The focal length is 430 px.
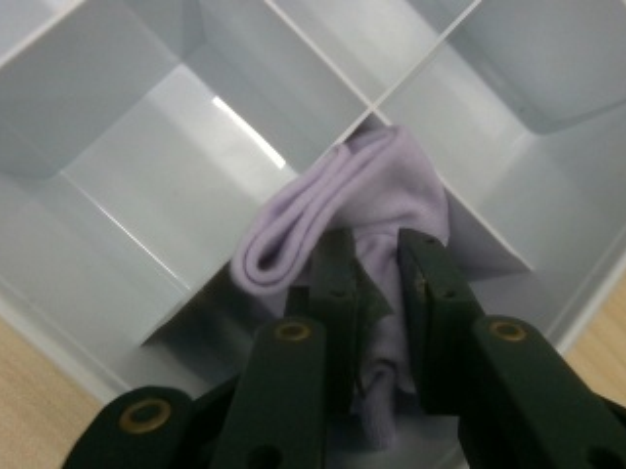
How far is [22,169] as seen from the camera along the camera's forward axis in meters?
0.12

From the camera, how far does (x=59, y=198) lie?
0.445ft

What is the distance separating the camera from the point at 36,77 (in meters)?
0.10

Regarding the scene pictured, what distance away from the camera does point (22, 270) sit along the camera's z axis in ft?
0.27

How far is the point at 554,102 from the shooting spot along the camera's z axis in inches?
6.06

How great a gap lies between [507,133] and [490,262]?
0.241 feet

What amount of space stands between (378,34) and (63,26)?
106 mm

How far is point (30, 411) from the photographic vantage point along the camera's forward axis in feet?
0.46

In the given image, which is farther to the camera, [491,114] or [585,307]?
[491,114]

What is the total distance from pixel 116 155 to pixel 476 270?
0.12 m

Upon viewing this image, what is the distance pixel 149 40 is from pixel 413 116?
9.2cm

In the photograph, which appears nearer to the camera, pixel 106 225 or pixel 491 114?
pixel 106 225

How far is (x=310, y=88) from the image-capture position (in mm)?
118

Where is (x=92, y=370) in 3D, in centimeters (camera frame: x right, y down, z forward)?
(-3.5, 2.2, 6.9)

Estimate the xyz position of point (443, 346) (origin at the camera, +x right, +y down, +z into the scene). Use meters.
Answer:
(0.022, 0.019, 0.071)

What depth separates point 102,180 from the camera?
0.14 m

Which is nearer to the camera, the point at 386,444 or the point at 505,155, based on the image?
the point at 386,444
